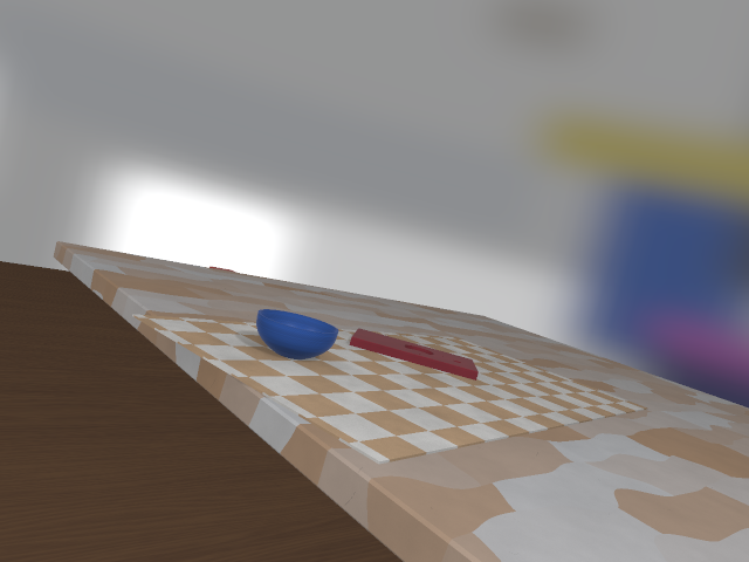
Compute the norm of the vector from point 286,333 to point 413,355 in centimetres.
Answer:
22cm
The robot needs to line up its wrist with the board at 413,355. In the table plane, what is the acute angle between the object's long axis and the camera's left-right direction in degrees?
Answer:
5 degrees
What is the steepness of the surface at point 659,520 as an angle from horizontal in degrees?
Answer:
0 degrees
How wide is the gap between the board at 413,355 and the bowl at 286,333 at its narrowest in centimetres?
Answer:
10cm
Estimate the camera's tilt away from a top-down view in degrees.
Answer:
86 degrees
